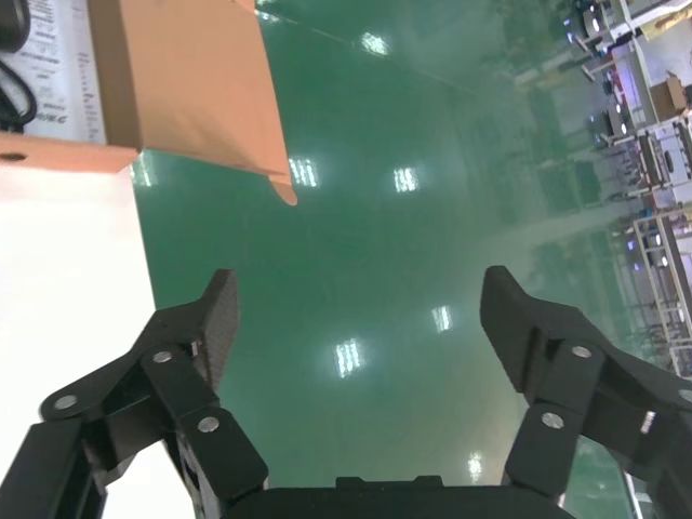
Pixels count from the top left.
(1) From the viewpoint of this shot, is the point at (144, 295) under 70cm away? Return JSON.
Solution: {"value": true}
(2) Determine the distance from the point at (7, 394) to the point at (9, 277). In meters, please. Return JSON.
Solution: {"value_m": 0.083}
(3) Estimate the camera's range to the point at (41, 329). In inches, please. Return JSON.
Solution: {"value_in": 13.5}
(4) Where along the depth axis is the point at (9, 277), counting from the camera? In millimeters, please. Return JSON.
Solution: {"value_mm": 334}
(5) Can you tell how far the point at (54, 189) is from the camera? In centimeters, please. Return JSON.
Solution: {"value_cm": 36.8}
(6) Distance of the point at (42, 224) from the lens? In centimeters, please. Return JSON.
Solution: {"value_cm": 35.7}
